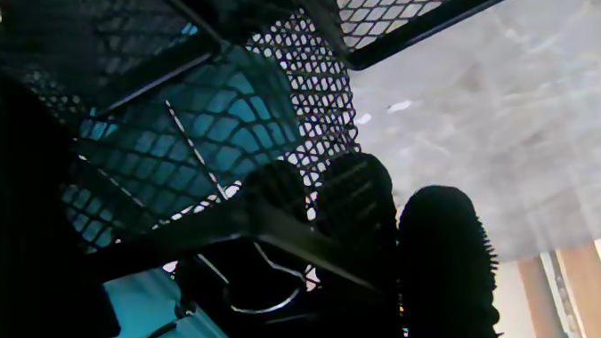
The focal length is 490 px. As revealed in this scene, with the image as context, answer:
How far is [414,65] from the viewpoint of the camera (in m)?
0.191

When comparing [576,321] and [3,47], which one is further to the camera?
[576,321]

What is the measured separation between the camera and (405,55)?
0.185 metres

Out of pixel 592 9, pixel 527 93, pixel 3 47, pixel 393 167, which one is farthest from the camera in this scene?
pixel 393 167

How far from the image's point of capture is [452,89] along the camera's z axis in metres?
0.207

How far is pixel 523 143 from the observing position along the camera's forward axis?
25.2cm

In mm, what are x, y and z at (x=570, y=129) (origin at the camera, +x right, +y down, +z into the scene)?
(127, -18, 246)

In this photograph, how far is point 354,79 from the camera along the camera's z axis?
0.193m

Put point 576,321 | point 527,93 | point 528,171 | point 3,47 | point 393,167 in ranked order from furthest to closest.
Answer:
point 576,321 → point 528,171 → point 393,167 → point 527,93 → point 3,47

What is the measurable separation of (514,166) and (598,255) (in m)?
0.183

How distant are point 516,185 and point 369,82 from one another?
0.145 m

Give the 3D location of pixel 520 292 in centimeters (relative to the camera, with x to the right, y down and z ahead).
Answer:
(18.1, 10.3, 41.2)

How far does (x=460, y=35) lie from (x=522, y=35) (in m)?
0.023

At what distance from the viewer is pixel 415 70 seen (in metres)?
0.194

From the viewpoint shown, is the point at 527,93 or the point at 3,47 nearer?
the point at 3,47

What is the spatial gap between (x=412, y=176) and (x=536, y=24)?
0.105 m

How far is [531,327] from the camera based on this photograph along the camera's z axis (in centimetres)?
39.2

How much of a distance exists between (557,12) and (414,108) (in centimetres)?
6.0

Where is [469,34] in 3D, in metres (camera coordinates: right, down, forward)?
(0.058, -0.046, 0.181)

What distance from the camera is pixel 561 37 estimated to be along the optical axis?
0.188 metres

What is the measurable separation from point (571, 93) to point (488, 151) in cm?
4.6

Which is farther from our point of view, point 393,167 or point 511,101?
point 393,167

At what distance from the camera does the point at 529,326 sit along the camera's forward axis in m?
0.393
